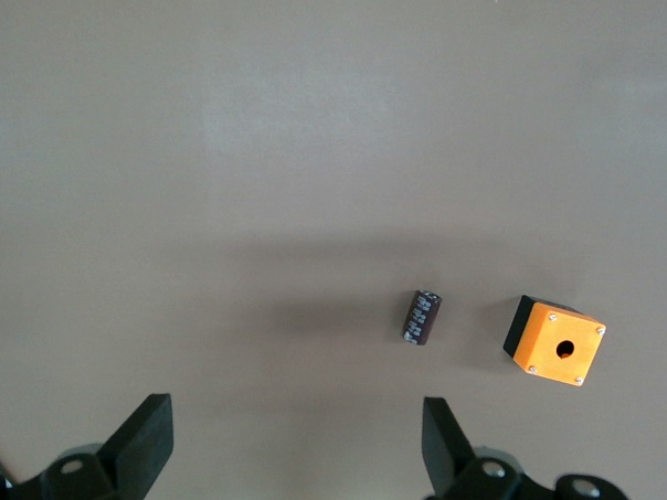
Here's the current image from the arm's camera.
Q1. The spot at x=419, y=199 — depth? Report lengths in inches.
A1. ~19.9 inches

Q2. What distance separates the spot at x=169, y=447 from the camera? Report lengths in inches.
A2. ~5.9 inches

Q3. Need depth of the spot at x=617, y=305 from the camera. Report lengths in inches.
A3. ~21.2 inches

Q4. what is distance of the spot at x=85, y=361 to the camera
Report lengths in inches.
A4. ~20.9 inches

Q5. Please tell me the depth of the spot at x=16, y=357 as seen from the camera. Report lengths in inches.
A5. ~20.8 inches

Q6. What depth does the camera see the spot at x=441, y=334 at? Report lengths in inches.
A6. ~21.2 inches

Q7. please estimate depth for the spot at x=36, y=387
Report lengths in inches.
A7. ~21.2 inches

